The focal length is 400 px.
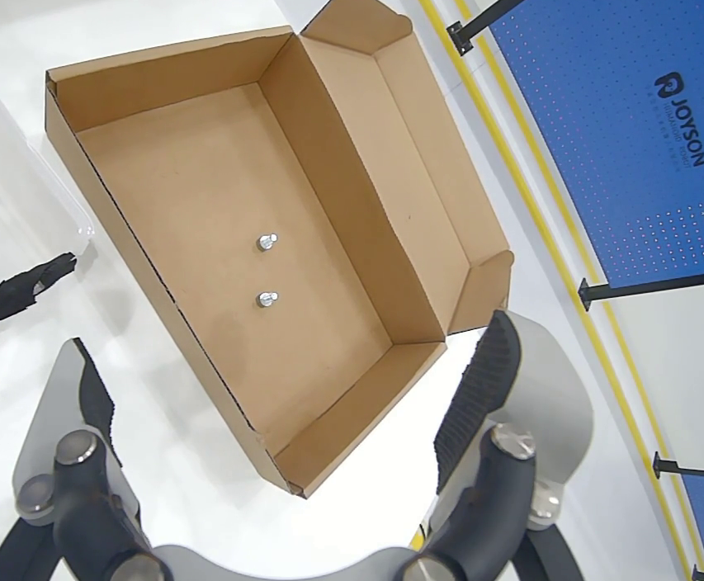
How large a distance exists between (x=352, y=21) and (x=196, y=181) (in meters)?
0.235

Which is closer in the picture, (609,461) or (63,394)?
(63,394)

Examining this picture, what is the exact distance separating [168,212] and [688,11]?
6.268 ft

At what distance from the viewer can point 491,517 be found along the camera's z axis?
0.068 metres

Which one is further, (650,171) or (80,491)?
(650,171)

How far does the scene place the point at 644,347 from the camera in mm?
2311

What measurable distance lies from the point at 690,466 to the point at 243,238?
3358mm

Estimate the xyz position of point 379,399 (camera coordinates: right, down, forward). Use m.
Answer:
(0.022, 0.099, 0.357)

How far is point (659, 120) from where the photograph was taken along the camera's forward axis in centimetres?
163.0

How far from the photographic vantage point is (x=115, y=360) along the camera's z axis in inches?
10.68

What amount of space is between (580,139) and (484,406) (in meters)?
2.104

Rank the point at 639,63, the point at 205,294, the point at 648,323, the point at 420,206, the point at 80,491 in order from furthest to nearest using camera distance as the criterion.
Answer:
the point at 648,323
the point at 639,63
the point at 420,206
the point at 205,294
the point at 80,491

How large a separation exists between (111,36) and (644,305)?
8.438 feet

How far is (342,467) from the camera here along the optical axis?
1.276ft

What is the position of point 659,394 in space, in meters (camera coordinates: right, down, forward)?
(1.775, 0.612, 2.431)

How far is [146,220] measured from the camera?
296 mm

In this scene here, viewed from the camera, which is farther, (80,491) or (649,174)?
(649,174)

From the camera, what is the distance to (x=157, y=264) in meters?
0.297

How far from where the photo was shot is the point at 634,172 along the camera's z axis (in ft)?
5.924

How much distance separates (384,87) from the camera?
1.660ft

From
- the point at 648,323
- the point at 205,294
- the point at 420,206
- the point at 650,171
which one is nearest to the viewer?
the point at 205,294

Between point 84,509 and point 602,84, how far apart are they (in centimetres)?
208.9

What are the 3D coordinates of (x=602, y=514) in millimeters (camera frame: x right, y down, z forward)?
(1288, 1163, 2126)
